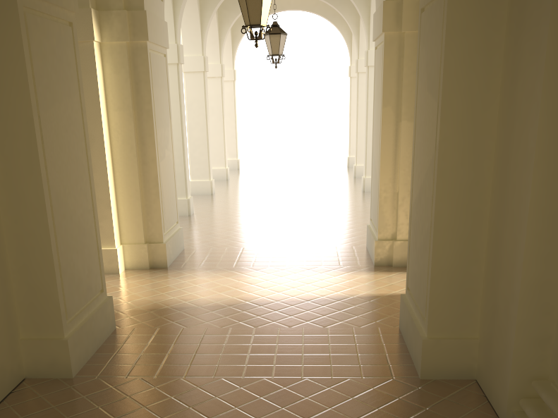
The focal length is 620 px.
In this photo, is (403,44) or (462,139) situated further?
(403,44)

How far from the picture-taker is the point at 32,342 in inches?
237

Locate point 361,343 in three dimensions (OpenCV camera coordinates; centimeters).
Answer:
(94, 152, 688)

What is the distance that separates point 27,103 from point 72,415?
2824 millimetres

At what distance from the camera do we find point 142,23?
9.94 meters

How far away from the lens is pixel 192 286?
9.34 metres

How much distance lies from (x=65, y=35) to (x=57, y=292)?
2.64 m

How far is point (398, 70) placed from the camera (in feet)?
32.5

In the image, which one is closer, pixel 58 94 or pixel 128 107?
pixel 58 94

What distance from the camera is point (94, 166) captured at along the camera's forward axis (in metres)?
9.94

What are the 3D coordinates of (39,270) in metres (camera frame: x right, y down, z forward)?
(-2.34, 0.59, 5.96)

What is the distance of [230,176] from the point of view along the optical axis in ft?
80.1

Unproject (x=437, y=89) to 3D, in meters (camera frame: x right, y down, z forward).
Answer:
(1.39, -1.02, 5.72)

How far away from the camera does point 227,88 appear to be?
26570 millimetres

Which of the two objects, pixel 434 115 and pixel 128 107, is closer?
pixel 434 115

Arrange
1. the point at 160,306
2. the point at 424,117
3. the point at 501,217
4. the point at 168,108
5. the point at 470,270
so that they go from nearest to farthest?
the point at 501,217, the point at 470,270, the point at 424,117, the point at 160,306, the point at 168,108

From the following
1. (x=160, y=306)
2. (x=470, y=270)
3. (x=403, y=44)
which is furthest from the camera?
(x=403, y=44)

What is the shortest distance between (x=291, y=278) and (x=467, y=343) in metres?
4.15

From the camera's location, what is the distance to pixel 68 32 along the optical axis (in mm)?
6738

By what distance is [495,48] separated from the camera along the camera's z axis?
17.9 feet

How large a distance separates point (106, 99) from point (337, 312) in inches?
199

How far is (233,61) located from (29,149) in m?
21.3

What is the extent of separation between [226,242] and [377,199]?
11.3 ft
